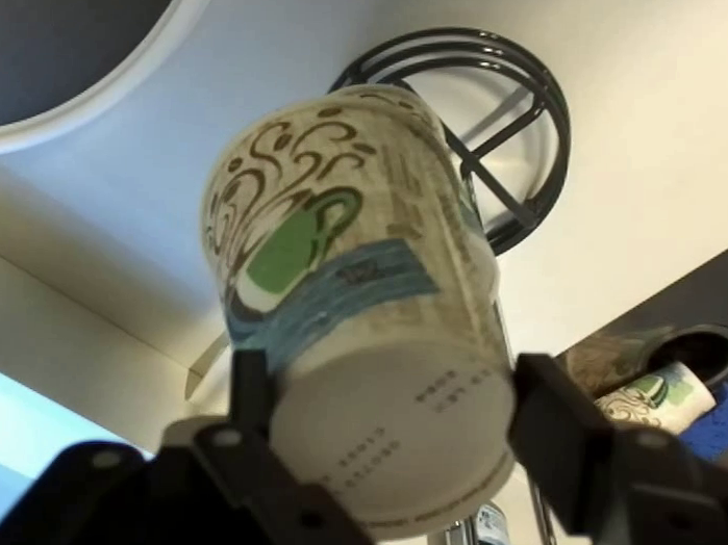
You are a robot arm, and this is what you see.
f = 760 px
> Determine whether the spot at pixel (575, 154) is located at a distance greater than 400 mm from the camera. Answer yes or no.
yes
> between the spot at pixel (255, 431) and the spot at pixel (522, 156) which is further from camera
the spot at pixel (522, 156)
> How far away from the viewer does the spot at pixel (334, 395) sit? Give it in mm.
154 mm
> Next, the distance between the spot at pixel (255, 431) and the spot at pixel (522, 156). Give it in mm.
423 mm
> How far is the spot at pixel (707, 455) from where the picture was taken? Give it in mm.
955 mm
> Give me the depth of the spot at pixel (57, 483). Give it in mm.
103 mm
> What is the distance between the camera and the spot at pixel (470, 60)? Give it in mm.
466 mm
